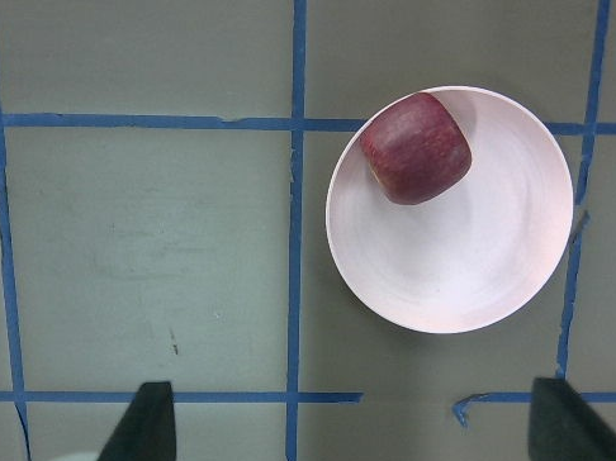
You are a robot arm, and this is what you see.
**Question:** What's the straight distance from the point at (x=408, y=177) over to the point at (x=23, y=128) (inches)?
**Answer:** 11.9 inches.

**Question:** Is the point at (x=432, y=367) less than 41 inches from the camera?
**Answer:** Yes.

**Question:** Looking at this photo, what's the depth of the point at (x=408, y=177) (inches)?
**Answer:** 16.1 inches.

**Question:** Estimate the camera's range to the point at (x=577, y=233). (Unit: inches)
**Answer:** 19.7 inches.

